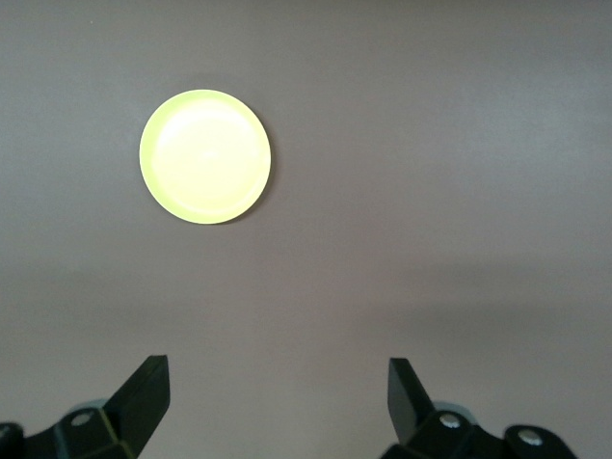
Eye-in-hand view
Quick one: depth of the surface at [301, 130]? 531mm
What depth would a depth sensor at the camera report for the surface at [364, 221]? 544mm
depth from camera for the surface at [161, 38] 520mm
